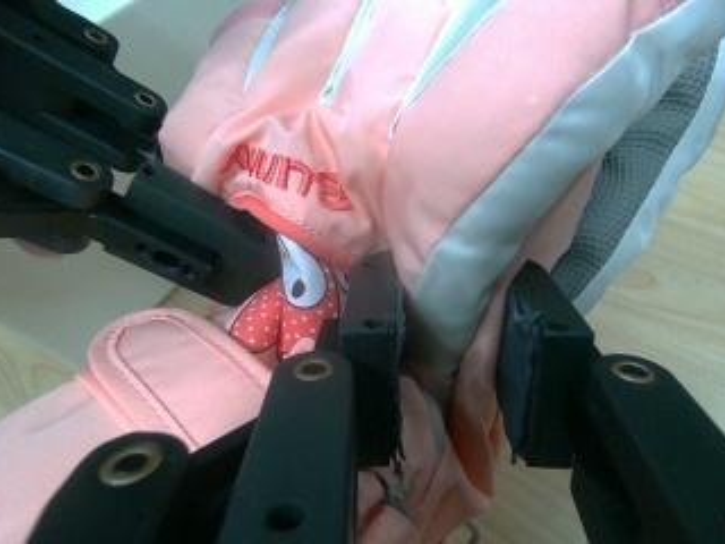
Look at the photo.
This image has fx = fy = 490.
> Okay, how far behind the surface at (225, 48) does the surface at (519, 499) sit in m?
0.103 metres
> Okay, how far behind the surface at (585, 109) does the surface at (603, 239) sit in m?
0.053 metres
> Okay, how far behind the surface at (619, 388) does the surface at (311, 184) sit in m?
0.025 metres
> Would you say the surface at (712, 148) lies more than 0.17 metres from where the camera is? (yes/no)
yes
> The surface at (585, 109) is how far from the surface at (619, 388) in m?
0.037 metres
